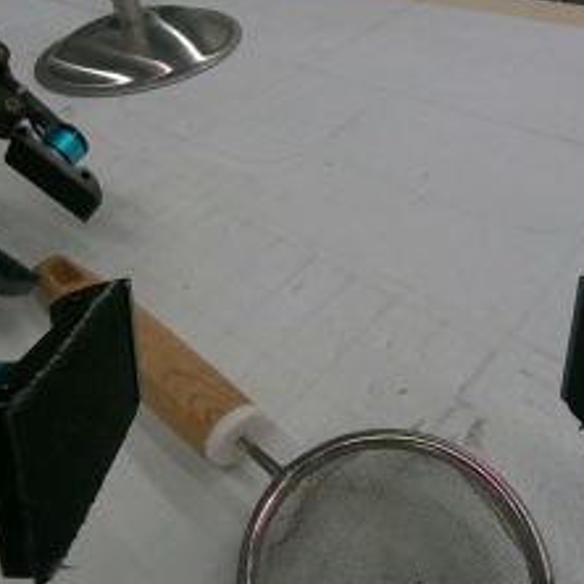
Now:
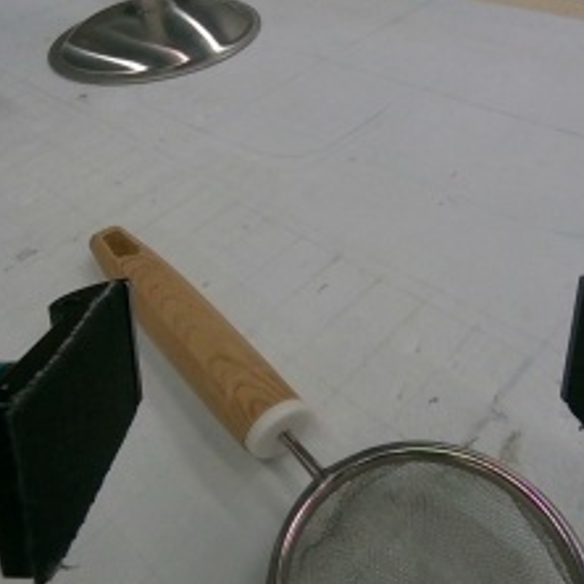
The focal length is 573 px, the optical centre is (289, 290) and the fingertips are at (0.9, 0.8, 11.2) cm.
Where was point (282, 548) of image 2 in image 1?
[250, 543]
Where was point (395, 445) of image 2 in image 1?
[356, 435]
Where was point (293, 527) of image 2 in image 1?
[259, 522]
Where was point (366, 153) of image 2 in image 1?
[342, 157]
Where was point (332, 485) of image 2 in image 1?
[293, 480]
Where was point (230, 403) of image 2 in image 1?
[185, 415]
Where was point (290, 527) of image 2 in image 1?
[256, 522]
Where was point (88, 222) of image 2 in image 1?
[72, 230]
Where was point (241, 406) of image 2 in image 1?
[196, 416]
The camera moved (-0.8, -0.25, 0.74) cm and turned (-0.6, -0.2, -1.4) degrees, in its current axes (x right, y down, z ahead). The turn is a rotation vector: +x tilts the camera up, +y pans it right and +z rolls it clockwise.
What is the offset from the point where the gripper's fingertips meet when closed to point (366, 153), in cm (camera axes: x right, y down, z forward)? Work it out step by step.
In image 1: (342, 157)
Lens distortion: small
Corrected for the turn = (342, 157) rotated by (0.6, 0.2, 1.4) degrees = (347, 152)
Parallax in x = 347 - 366 = -19 px
Pixels from centre = 347 - 289 = 58 px
Depth = (focal length · move right - pixels from centre · move ahead) / parallax = (573 · (-0.8) - 58 · 0.74) / (-19) = (-458.4 - 42.92) / (-19) = -501.32 / (-19) = 26.4 cm
Right of the camera = (x - centre x) · depth / focal length = (366 - 289) · 26.4 / 573 = 3.5 cm
Down from the camera = (y - centre y) · depth / focal length = (153 - 290) · 26.4 / 573 = -6.3 cm
From the fingertips = (right, down, depth) - fingertips = (3.5, -6.3, 26.4) - (0.9, 0.8, 11.2) = (2.6, -7.1, 15.2) cm
Would the fingertips close on that exact spot? no
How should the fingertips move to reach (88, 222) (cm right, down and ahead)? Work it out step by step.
In image 1: (72, 230)
Lens distortion: small
Corrected for the turn = (72, 230) rotated by (0.6, 0.2, 1.4) degrees = (76, 219)
Parallax in x = 76 - 88 = -12 px
Pixels from centre = 76 - 289 = -213 px
Depth = (focal length · move right - pixels from centre · move ahead) / parallax = (573 · (-0.8) - (-213) · 0.74) / (-12) = (-458.4 - (-157.62)) / (-12) = -300.78 / (-12) = 25.1 cm
Right of the camera = (x - centre x) · depth / focal length = (88 - 289) · 25.1 / 573 = -8.8 cm
Down from the camera = (y - centre y) · depth / focal length = (222 - 290) · 25.1 / 573 = -3.0 cm
From the fingertips = (right, down, depth) - fingertips = (-8.8, -3.0, 25.1) - (0.9, 0.8, 11.2) = (-9.7, -3.8, 13.9) cm
Would the fingertips close on that exact spot? no
